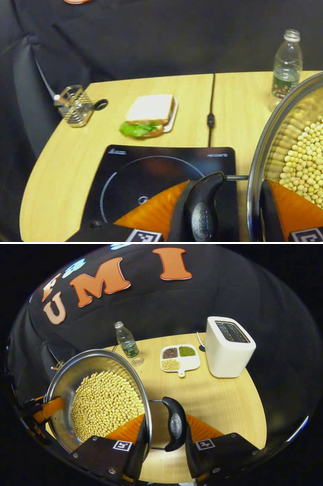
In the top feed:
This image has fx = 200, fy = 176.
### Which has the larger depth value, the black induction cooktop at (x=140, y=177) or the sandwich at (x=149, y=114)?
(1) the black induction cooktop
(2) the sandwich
2

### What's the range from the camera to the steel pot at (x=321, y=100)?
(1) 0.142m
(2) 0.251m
1

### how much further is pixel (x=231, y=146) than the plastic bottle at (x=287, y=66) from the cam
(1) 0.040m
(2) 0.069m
2

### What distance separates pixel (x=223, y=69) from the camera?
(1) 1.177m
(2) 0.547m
2

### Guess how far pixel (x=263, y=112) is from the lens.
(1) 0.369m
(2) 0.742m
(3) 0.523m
1

